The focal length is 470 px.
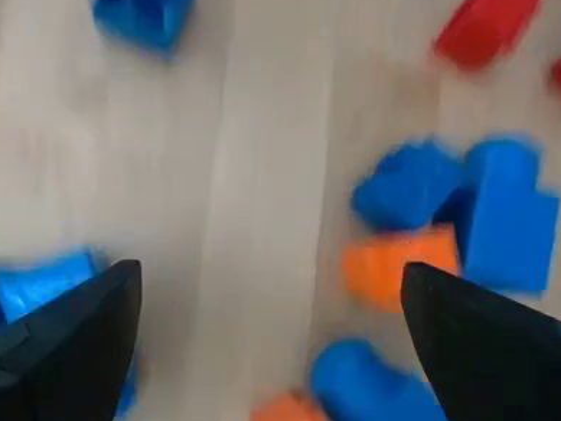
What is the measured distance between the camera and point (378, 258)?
0.547 feet

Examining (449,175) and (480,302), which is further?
(449,175)

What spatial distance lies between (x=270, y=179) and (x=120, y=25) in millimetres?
84

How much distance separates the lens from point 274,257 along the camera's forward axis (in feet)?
0.63

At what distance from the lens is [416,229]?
0.569ft

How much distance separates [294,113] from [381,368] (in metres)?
0.11

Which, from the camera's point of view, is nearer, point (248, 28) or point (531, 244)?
point (531, 244)

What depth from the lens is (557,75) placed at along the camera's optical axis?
0.724 ft

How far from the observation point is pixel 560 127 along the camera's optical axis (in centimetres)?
22.2

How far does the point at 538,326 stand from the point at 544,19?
201mm

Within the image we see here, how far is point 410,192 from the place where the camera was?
0.17 meters

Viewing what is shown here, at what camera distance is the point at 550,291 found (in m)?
0.21

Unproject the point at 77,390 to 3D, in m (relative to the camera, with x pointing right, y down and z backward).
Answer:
(-0.032, 0.028, -0.070)

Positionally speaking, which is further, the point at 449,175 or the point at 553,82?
the point at 553,82

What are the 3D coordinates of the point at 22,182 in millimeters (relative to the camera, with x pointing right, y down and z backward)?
(-103, -11, -177)

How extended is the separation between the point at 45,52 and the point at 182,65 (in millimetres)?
57

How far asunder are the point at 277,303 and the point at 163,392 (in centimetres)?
5.6

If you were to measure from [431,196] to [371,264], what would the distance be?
33 millimetres

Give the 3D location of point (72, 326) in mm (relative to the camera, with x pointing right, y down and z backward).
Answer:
(-32, 18, -70)

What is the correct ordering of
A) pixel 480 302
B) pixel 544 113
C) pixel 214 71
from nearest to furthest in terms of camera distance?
pixel 480 302 < pixel 214 71 < pixel 544 113

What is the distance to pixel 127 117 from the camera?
0.615 feet

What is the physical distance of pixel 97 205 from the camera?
7.13 inches

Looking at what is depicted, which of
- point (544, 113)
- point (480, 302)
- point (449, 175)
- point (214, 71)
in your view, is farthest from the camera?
point (544, 113)
